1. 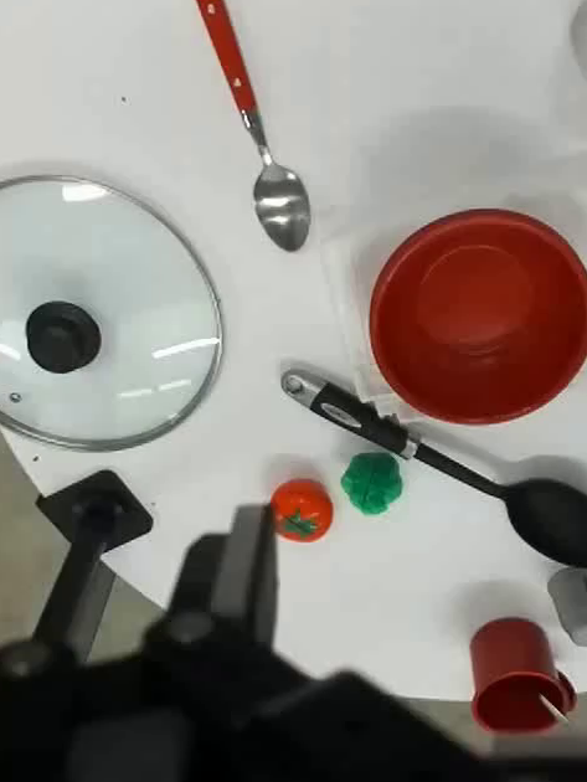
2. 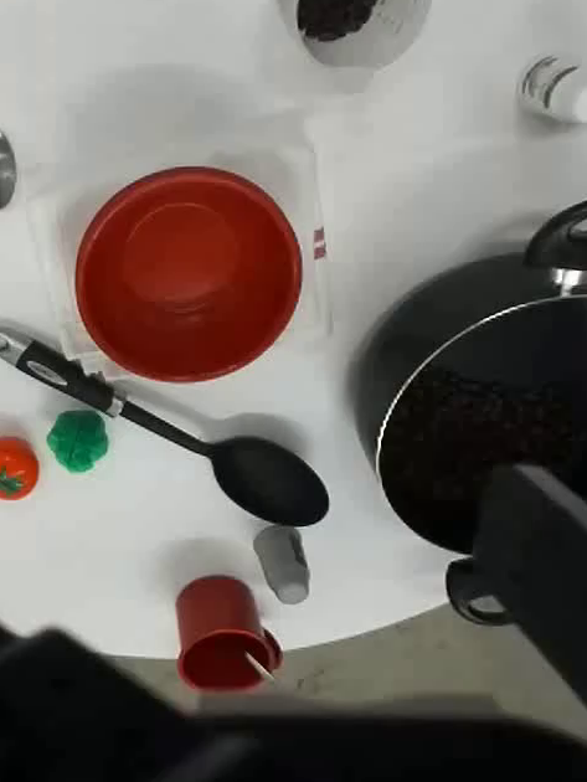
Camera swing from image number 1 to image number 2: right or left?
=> right
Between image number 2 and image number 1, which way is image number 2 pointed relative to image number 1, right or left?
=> right
